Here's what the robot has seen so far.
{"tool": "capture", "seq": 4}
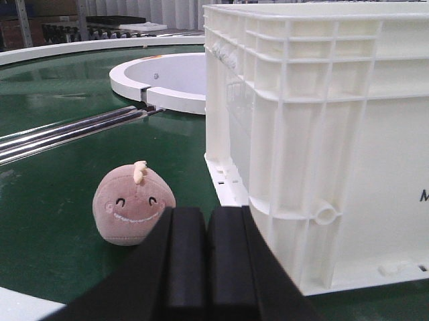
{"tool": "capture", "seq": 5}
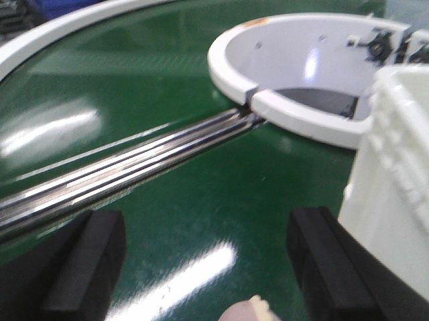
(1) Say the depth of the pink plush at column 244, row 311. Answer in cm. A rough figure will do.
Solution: 28
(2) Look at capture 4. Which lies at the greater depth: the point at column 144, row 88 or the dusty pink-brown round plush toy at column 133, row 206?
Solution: point at column 144, row 88
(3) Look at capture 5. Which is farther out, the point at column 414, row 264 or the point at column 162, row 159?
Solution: point at column 162, row 159
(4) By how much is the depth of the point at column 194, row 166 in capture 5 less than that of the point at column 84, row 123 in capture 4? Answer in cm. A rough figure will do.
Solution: 14
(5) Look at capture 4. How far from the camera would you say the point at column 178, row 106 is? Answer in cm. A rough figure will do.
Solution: 71
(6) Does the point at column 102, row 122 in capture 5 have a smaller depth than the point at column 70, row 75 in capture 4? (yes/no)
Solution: yes
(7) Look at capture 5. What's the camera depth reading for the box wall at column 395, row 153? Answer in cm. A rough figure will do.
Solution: 24
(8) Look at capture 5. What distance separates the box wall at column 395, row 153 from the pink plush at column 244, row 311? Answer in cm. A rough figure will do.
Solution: 17
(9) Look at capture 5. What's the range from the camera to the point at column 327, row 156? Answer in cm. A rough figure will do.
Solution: 54
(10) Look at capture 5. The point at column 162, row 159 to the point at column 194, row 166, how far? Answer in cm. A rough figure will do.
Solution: 5
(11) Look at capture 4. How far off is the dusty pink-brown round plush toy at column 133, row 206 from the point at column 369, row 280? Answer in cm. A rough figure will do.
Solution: 22
